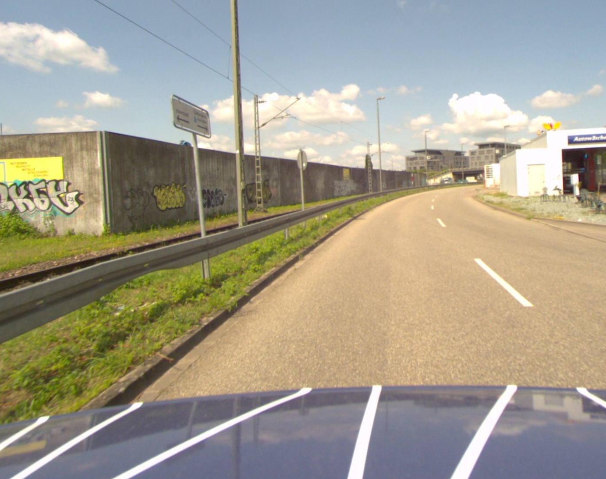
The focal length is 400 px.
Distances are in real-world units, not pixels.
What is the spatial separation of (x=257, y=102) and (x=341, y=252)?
62.6 feet

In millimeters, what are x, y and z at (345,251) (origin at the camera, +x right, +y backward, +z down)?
(1143, -10005, 272)

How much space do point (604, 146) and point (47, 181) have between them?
34836mm

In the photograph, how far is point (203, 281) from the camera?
19.8 feet

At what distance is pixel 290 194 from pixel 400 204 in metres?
11.7

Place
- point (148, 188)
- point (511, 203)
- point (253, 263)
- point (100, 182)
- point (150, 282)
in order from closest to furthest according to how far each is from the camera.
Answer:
point (150, 282), point (253, 263), point (100, 182), point (148, 188), point (511, 203)

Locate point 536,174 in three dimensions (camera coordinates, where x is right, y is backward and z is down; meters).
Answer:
(16.26, -24.79, -4.39)

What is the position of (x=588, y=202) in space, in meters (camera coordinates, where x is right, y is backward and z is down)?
(13.83, -16.97, -1.65)

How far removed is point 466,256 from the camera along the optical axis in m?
8.23

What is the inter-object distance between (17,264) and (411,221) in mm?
12256

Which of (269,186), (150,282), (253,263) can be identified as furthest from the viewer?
(269,186)

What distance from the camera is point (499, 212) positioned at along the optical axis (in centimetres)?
1774

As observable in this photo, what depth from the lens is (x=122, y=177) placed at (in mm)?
17405

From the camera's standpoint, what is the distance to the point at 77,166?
54.6 ft

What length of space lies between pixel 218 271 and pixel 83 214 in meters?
11.7

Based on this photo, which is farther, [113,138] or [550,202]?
[550,202]

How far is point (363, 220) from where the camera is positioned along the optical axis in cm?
1706

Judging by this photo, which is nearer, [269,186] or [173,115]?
[173,115]

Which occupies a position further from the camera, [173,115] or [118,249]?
[118,249]

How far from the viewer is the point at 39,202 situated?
1718cm

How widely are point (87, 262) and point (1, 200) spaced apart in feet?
27.2

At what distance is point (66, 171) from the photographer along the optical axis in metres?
16.8

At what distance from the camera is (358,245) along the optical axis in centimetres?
1074
